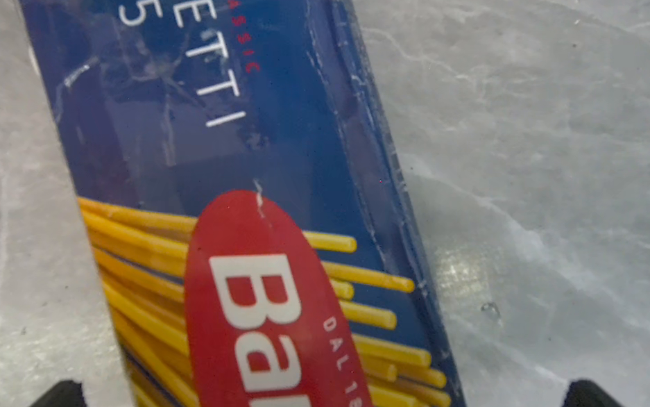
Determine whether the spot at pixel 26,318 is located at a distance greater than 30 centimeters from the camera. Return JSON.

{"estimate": false}

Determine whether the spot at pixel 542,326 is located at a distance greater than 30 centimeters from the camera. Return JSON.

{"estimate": false}

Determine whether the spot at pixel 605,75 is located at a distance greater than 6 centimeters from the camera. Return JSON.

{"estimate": true}

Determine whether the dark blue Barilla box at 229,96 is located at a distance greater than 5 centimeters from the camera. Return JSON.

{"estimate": true}

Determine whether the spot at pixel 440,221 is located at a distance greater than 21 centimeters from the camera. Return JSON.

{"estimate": false}

